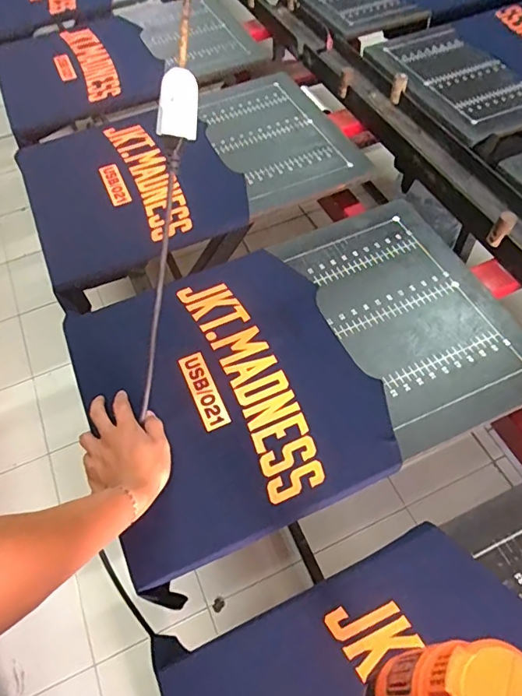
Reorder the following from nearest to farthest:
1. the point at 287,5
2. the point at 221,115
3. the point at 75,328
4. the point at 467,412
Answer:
the point at 467,412 → the point at 75,328 → the point at 221,115 → the point at 287,5

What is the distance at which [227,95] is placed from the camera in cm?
106.3

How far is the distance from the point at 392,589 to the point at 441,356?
1.011 feet

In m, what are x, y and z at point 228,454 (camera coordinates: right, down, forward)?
(-0.041, 0.133, 0.600)

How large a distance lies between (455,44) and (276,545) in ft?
4.275

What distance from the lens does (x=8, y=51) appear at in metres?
1.342

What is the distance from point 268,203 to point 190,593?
0.940 meters

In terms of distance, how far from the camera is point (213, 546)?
540 millimetres

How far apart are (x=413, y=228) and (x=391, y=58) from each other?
53.7 centimetres

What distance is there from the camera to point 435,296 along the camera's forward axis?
719mm

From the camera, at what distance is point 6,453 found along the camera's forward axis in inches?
64.70

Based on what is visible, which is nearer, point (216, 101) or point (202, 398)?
point (202, 398)

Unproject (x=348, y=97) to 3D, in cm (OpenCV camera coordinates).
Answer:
(18.9, -54.0, 103.1)

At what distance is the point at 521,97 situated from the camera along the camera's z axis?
1006mm

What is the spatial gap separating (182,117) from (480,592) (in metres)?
0.593

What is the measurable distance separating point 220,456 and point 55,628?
1091 millimetres

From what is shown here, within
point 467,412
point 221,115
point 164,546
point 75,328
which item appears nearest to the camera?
point 164,546

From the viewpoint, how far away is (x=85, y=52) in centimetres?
120.6

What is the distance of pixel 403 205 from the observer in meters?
0.830

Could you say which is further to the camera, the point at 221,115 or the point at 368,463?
the point at 221,115

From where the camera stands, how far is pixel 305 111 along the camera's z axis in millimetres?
991

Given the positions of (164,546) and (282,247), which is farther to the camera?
(282,247)

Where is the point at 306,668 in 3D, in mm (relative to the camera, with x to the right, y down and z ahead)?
(46, 326, 487)
